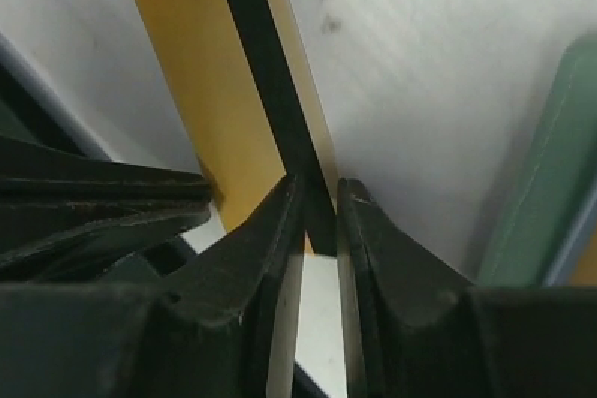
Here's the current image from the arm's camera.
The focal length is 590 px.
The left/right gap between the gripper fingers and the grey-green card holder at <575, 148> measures 4.8 centimetres to the right.
